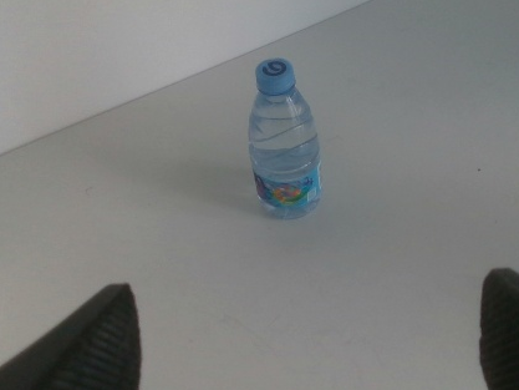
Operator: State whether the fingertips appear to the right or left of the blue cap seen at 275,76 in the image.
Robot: right
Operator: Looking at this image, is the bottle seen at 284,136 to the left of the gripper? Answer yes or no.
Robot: yes
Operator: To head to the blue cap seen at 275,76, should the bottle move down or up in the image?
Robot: up
